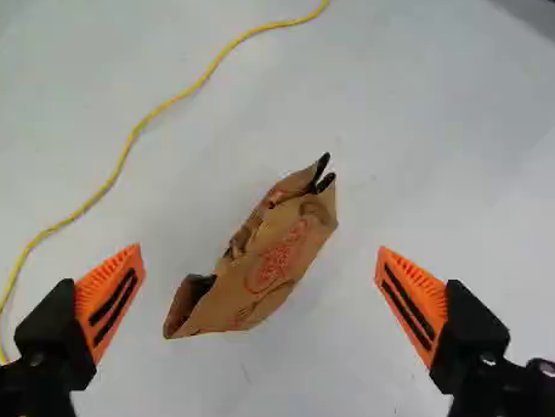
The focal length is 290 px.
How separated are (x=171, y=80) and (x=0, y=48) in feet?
1.811

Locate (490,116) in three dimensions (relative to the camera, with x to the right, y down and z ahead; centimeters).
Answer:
(54.9, -24.1, 76.7)

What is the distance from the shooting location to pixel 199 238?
0.748 m

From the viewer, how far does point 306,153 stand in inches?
29.98

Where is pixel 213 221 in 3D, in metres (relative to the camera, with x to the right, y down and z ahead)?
(-0.169, 0.033, 0.751)

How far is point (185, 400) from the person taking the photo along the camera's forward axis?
0.727m

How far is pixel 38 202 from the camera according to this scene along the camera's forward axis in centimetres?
75.3

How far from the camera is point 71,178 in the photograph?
2.482ft

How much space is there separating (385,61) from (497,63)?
0.963 feet

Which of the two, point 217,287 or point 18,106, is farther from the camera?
point 18,106

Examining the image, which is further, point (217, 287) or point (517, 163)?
point (517, 163)

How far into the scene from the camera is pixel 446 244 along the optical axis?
750mm

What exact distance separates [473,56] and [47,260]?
126.0cm

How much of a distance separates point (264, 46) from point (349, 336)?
789 mm

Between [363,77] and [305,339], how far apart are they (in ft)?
2.278

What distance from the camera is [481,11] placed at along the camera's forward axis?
78.3 cm

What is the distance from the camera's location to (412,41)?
778 millimetres

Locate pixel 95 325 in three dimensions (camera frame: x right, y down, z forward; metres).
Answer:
(-0.080, 0.051, 0.125)

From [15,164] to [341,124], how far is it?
0.912 m

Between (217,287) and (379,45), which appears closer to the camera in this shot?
(217,287)

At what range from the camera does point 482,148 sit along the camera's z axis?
762mm
